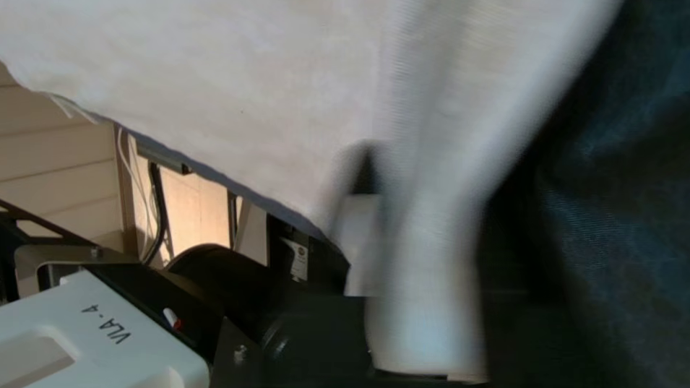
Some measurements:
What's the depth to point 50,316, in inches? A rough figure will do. 15
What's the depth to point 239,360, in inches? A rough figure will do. 14
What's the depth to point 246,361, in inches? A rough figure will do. 14
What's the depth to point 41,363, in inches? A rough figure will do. 15
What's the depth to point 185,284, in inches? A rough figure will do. 18
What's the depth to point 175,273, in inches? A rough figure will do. 19
